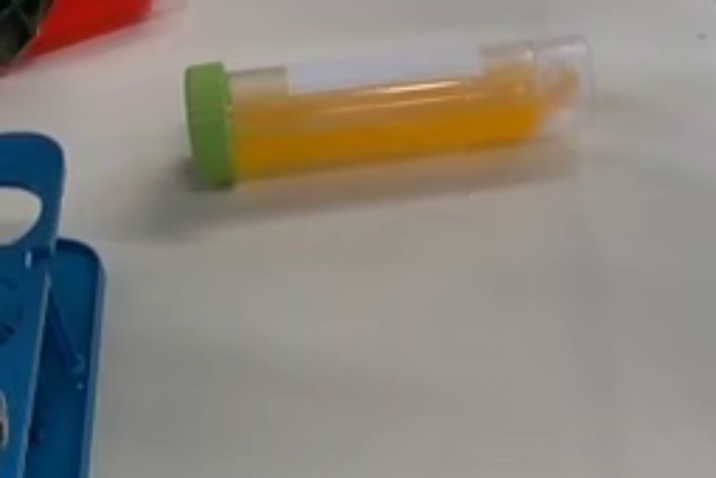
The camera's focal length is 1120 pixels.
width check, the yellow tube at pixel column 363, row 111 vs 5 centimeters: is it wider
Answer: No.
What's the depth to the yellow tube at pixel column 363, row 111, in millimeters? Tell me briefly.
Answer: Measured from the camera, the yellow tube at pixel column 363, row 111 is 316 millimeters away.
